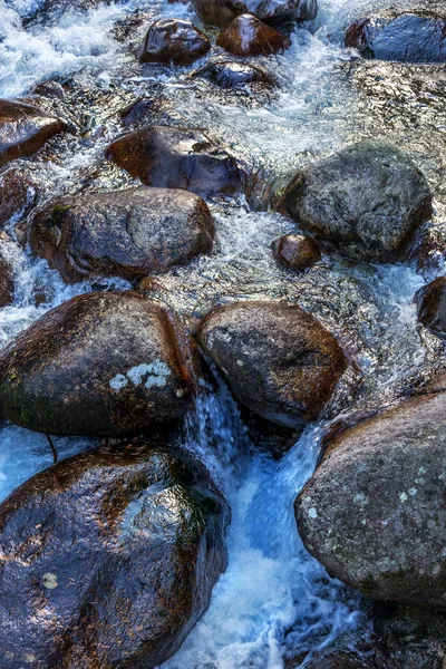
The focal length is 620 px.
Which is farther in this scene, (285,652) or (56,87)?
(56,87)

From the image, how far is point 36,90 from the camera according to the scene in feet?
25.7

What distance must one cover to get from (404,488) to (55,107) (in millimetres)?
6327

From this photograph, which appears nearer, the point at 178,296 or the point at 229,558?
the point at 229,558

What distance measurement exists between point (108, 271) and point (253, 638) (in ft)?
10.0

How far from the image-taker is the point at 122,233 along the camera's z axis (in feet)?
17.1

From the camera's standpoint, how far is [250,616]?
12.2ft

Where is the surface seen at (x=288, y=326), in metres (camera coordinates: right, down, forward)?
(0.47, -0.06, 4.41)

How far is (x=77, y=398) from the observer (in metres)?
4.10

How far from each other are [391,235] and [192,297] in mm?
1788

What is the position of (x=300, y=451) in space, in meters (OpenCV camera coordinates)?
(0.53, 0.80, 4.23)

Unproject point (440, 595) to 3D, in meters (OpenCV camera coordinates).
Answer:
(1.14, 1.36, 3.21)

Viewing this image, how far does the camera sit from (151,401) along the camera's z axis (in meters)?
4.21

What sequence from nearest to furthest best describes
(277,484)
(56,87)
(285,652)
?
(285,652) → (277,484) → (56,87)

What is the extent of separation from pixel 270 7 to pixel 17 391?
23.9ft

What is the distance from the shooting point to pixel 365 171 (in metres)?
5.42

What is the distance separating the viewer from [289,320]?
176 inches

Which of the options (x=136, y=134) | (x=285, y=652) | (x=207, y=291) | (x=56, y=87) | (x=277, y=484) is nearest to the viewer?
(x=285, y=652)

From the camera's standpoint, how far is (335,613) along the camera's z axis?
3637 mm

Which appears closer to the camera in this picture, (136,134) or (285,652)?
(285,652)

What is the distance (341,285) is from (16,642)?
3.47m

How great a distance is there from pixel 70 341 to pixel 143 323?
0.52m

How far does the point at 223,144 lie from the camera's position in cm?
662
